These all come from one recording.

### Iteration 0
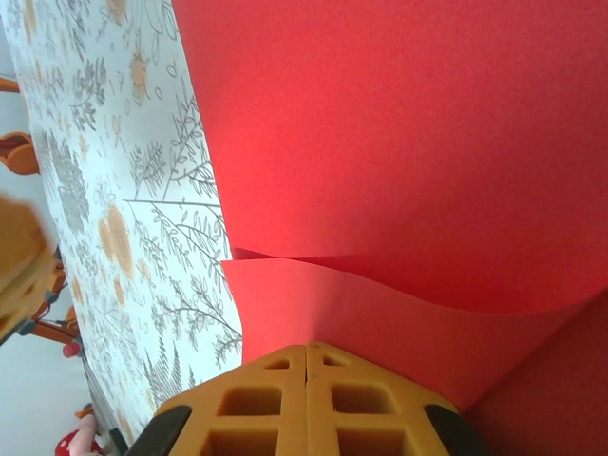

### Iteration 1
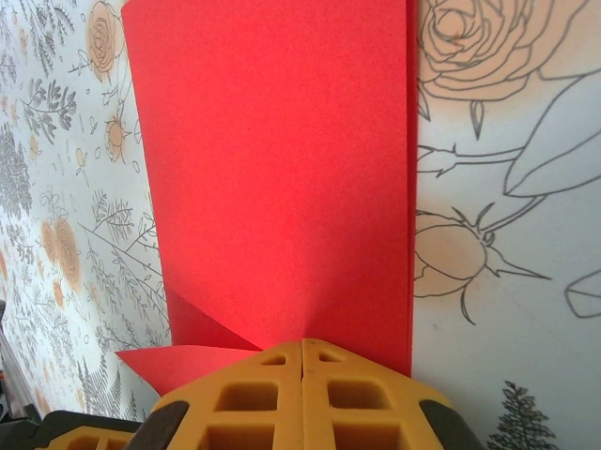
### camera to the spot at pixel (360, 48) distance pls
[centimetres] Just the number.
7.0

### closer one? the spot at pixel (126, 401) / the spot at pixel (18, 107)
spot at pixel (126, 401)

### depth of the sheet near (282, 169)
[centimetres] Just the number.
9.1

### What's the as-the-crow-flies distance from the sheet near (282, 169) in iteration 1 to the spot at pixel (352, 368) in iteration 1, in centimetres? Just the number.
4.8

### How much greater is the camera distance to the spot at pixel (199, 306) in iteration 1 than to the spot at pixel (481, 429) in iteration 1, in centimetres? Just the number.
6.1

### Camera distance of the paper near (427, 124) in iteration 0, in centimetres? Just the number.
5.9

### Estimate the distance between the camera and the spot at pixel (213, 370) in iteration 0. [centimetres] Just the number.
15.6

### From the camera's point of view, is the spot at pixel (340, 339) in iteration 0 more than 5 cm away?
yes

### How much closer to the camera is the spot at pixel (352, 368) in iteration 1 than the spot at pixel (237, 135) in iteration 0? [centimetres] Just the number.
2.4

